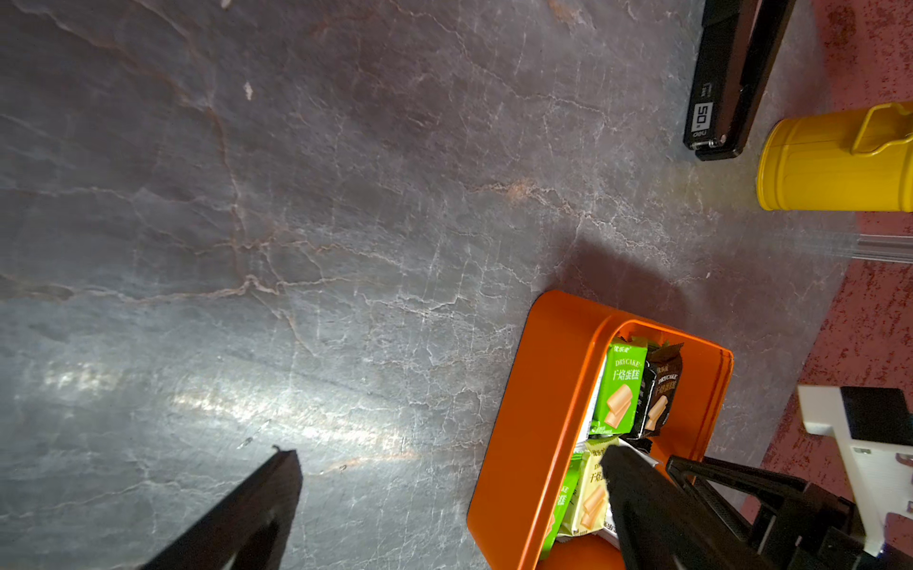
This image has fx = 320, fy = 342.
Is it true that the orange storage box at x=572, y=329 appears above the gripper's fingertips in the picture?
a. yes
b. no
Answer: a
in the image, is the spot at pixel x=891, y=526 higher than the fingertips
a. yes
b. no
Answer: b
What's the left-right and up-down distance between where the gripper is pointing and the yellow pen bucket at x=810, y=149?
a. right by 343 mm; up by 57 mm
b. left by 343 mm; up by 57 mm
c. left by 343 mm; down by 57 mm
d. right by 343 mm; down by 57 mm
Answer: a
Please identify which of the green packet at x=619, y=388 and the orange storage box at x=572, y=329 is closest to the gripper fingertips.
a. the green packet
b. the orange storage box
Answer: b
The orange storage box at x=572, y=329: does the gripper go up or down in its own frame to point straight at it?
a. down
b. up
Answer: a
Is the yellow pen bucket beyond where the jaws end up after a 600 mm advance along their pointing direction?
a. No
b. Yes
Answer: a
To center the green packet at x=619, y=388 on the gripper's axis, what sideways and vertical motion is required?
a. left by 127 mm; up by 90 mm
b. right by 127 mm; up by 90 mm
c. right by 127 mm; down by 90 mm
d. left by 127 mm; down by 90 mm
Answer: c
